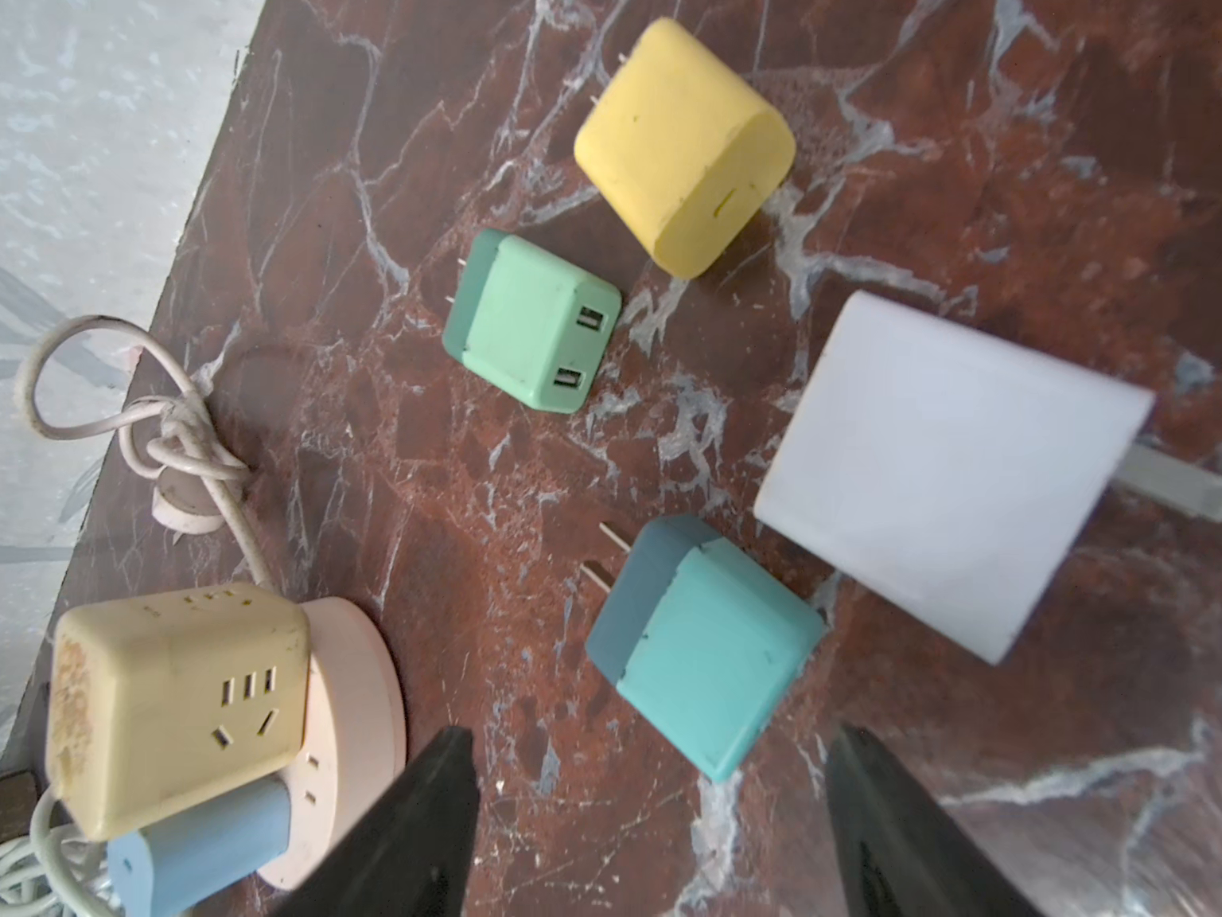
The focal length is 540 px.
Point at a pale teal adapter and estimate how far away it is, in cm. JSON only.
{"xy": [702, 640], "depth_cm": 12.3}
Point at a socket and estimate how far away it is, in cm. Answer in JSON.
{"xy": [177, 712], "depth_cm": 16.9}
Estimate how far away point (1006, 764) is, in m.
0.114
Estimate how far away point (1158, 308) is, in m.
0.104
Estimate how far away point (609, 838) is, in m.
0.166
